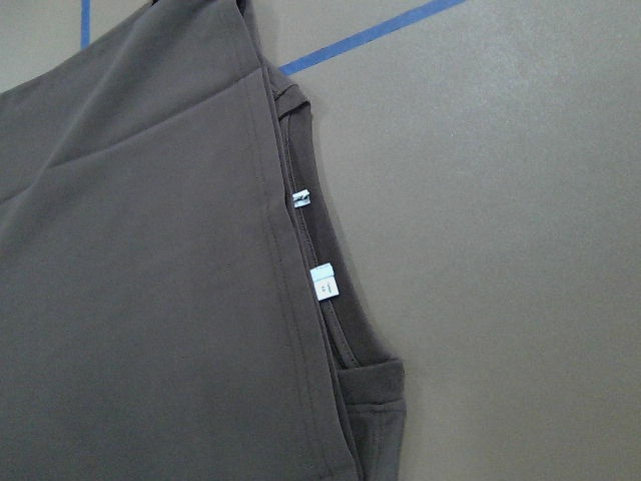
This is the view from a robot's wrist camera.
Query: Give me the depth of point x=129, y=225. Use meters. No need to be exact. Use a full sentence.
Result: Point x=129, y=225 appears at a camera distance of 0.32 m.
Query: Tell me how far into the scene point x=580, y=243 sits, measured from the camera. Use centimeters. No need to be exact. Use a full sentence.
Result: The camera sees point x=580, y=243 at a depth of 22 cm.
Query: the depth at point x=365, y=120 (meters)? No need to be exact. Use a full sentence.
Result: Point x=365, y=120 appears at a camera distance of 0.28 m.
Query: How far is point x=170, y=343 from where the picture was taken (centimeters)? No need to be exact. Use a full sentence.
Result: Relative to the camera, point x=170, y=343 sits at a depth of 28 cm.
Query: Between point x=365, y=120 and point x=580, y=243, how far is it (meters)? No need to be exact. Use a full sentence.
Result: The distance from point x=580, y=243 to point x=365, y=120 is 0.14 m.
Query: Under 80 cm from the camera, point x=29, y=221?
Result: yep
